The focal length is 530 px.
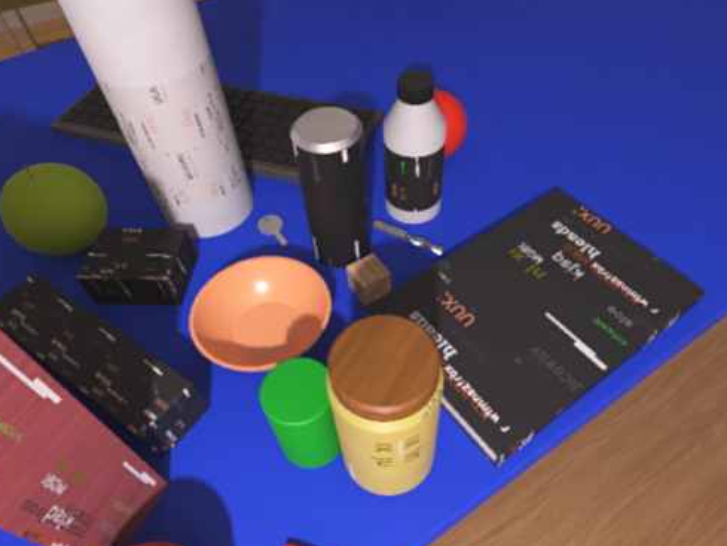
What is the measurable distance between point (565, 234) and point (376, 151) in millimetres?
226

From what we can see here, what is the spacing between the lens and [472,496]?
0.344 metres

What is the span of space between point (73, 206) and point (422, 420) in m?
0.366

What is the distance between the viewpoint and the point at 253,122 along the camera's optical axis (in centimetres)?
60.6

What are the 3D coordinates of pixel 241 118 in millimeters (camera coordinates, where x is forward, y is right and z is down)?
(610, -135, -172)

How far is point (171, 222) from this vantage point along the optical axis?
1.684 feet

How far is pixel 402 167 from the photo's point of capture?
464 mm

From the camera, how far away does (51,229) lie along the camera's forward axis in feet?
1.511

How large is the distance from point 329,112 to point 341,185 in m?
0.054

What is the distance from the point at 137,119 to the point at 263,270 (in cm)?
14.8

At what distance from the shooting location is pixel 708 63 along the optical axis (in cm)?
66.5

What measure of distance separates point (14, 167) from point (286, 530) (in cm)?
50.9

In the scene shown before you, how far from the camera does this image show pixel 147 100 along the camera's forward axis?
1.330 feet

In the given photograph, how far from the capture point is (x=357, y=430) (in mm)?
271

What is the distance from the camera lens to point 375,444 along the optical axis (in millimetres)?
276

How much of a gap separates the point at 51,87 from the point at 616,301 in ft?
2.341

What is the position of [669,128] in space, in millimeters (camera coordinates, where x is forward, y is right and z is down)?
(585, 341, -159)

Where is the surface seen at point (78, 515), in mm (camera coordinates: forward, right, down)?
(287, -156, 133)
